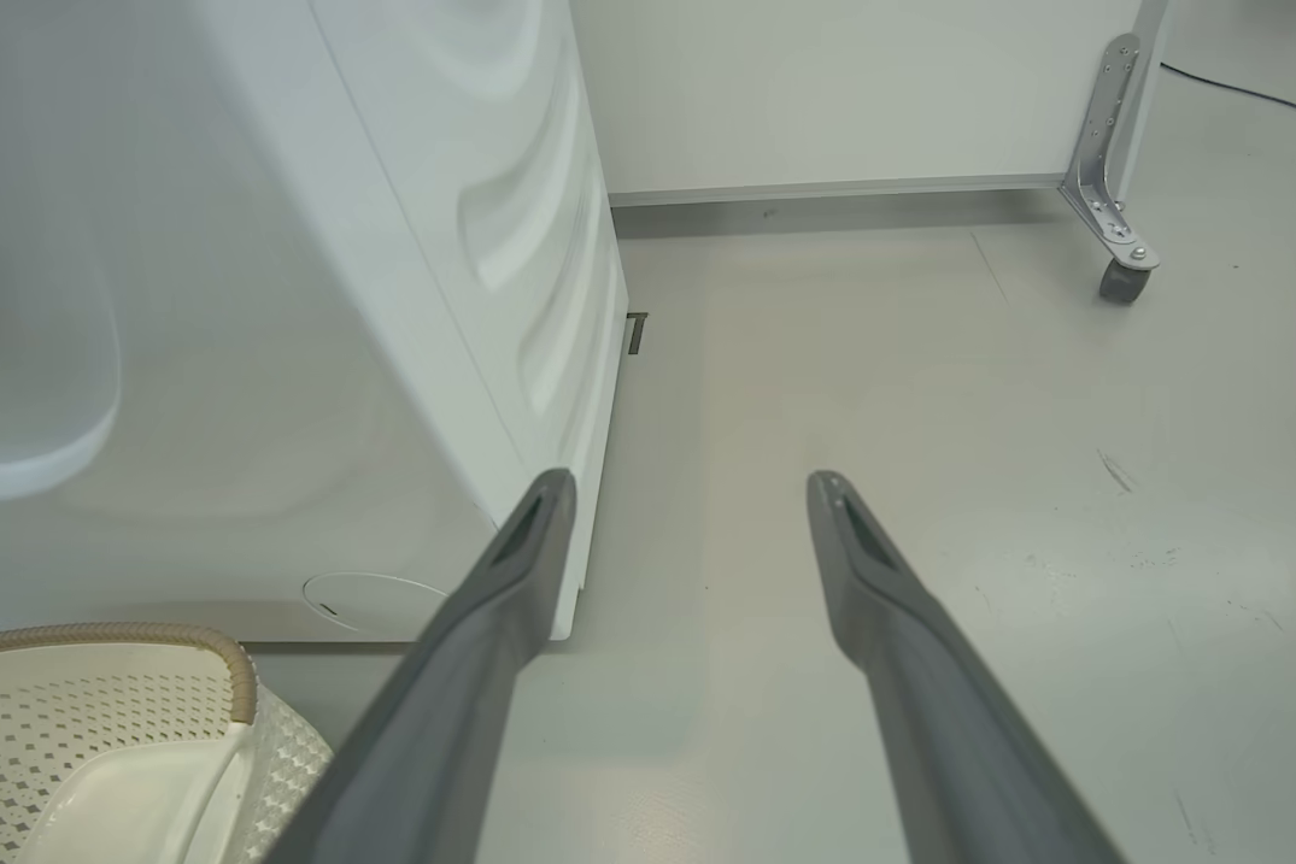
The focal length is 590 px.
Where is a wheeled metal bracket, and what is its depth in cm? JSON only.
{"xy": [1135, 260], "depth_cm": 60.2}
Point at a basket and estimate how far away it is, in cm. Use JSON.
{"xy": [101, 748], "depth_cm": 39.9}
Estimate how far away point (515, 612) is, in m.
0.077
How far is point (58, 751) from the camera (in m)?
0.385
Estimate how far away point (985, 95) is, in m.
0.648
